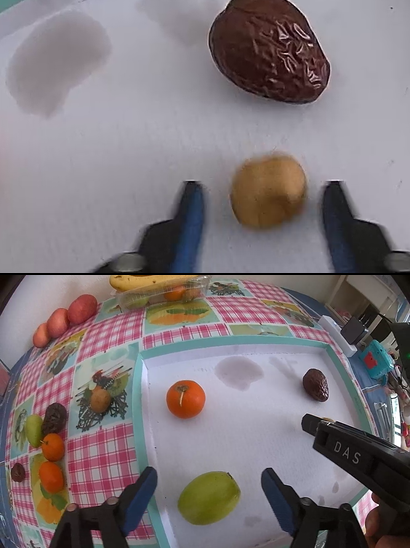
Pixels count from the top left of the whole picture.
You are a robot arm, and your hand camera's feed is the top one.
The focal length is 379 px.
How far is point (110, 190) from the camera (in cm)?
14.0
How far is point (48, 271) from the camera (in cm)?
13.1
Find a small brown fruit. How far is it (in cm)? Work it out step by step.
Pixel: (268, 191)
Opposite edges: (230, 201), (307, 182)
Size in the image = sqrt((307 - 230)^2 + (201 - 182)^2) = 79 px
Real size ≈ 2.6 cm
Depth = focal length * real size / size in the image = 379 * 2.6 / 79 = 12.5 cm
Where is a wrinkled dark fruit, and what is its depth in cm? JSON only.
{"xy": [269, 55], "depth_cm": 12.4}
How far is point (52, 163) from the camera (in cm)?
14.5
